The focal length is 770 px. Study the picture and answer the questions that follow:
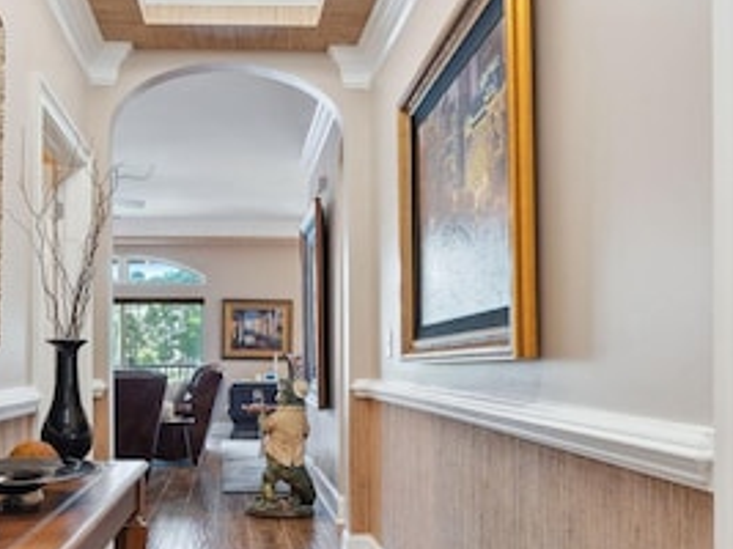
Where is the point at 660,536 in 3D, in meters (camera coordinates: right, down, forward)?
(0.47, 0.43, 1.31)

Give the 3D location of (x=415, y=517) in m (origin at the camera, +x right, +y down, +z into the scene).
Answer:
(0.18, 0.94, 2.94)

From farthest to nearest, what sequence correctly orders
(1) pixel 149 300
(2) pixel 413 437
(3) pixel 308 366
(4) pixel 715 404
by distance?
(1) pixel 149 300, (3) pixel 308 366, (2) pixel 413 437, (4) pixel 715 404

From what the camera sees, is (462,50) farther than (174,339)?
No

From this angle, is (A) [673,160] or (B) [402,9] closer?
(A) [673,160]

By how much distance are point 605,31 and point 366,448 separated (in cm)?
262

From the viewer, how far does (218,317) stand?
33.9 ft

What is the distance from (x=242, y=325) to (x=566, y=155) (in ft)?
29.3

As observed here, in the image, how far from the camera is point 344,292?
4.00 m

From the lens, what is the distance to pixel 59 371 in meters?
1.96

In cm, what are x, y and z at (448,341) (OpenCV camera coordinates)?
(24, 22, 245)

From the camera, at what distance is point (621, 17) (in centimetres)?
152

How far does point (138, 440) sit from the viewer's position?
6852 mm

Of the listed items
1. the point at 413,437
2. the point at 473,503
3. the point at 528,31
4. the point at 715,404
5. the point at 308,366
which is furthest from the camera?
the point at 308,366

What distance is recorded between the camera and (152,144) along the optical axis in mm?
6426

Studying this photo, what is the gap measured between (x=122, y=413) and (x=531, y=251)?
5.73m

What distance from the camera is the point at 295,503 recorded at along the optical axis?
196 inches

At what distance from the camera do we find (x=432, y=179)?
272 centimetres

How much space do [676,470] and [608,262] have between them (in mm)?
442

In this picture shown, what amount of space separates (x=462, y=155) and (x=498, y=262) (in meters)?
0.46

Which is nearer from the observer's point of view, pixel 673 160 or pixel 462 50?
pixel 673 160

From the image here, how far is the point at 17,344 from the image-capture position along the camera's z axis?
7.84 feet

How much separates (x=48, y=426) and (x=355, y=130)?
2475 mm
